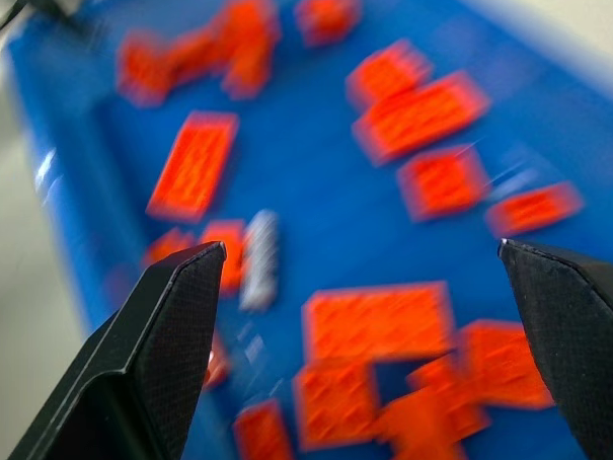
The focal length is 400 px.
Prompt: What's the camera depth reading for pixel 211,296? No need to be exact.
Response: Close to 9 cm.

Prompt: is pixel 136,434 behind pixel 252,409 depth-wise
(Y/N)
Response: N.

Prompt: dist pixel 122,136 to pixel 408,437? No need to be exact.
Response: Somewhere around 23 cm.

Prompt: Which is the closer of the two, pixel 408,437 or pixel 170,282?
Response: It looks like pixel 170,282 is nearer.

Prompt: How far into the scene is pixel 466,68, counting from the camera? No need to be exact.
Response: 23 cm from the camera.

